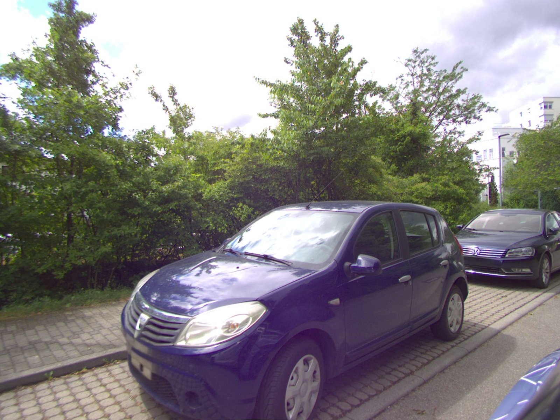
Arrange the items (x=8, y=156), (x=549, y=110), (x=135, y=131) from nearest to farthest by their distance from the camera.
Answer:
(x=8, y=156), (x=135, y=131), (x=549, y=110)

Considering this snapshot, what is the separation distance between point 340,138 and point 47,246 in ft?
25.8

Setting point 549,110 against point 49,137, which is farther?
point 549,110

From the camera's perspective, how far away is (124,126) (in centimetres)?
795

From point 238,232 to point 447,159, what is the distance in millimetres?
15561

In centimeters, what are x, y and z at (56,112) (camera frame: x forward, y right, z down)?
(564, -382, -160)

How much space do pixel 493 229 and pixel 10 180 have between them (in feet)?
31.3

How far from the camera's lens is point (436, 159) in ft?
57.0

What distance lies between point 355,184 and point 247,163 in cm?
441

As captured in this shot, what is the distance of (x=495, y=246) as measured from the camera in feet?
22.7

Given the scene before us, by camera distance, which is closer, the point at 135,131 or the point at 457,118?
the point at 135,131

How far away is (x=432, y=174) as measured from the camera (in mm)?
15980

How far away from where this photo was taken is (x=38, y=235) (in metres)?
6.84

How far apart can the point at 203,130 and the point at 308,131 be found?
5.48 m

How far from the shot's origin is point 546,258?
683 centimetres

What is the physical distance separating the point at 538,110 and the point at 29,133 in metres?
100

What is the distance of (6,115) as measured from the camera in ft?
19.9

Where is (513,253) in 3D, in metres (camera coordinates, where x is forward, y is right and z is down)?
(6.80, 4.30, 0.77)

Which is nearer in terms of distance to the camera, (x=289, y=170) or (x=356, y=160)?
(x=289, y=170)

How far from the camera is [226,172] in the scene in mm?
8367

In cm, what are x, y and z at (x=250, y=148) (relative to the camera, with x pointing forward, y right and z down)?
(790, -69, -135)

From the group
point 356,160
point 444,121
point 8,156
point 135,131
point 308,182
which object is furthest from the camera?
point 444,121

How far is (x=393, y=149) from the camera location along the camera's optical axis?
1830 cm
